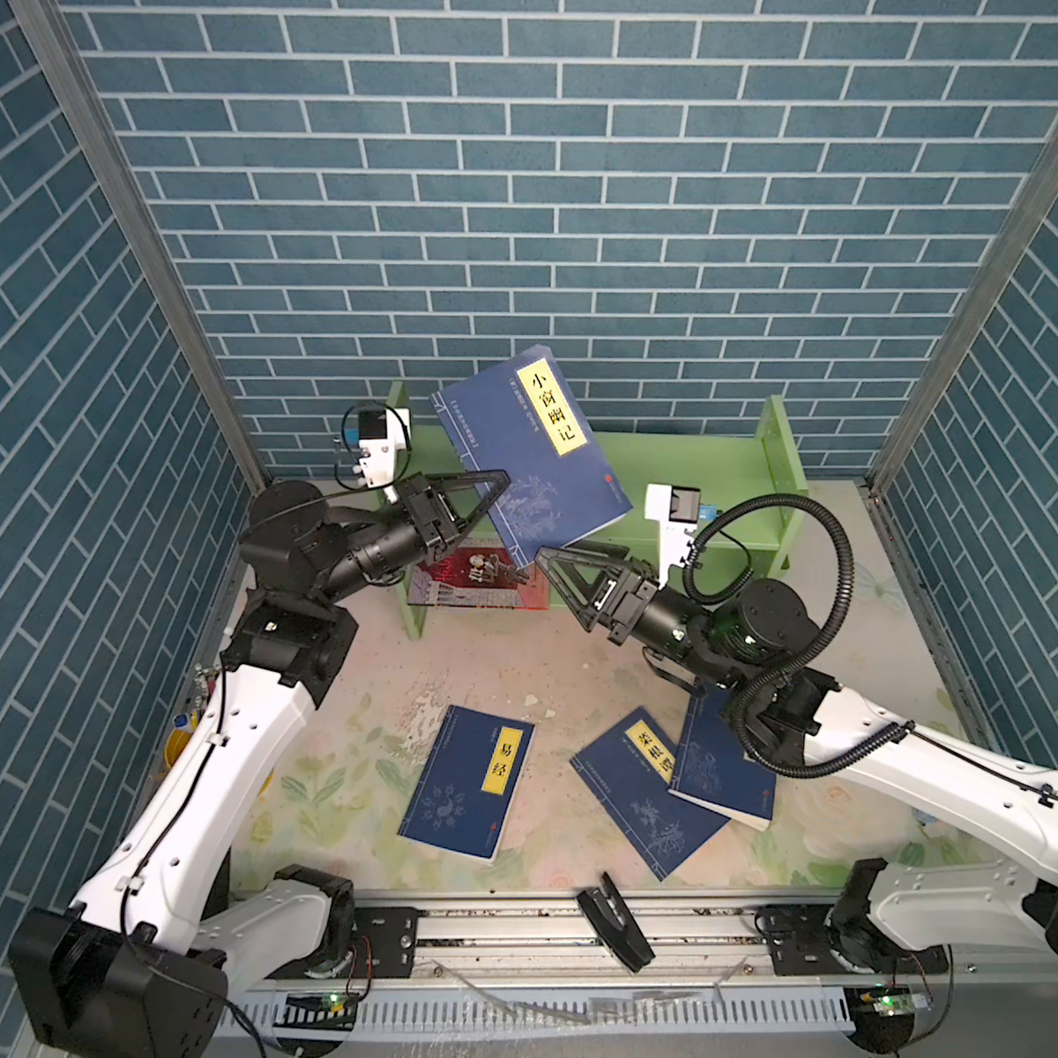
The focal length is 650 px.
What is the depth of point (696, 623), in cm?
56.7
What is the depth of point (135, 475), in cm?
90.7
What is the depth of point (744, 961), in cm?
74.1
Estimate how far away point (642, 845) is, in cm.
81.8
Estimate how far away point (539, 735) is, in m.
0.917
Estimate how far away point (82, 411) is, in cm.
80.6
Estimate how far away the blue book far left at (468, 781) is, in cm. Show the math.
Edge pixels: (422, 768), (515, 794)
Real size ~ 13.4 cm
Apparent size = sqrt((515 - 422)**2 + (794 - 768)**2) = 97 px
Depth = focal length * real size / apparent size = 650 * 13.4 / 97 = 89.8 cm
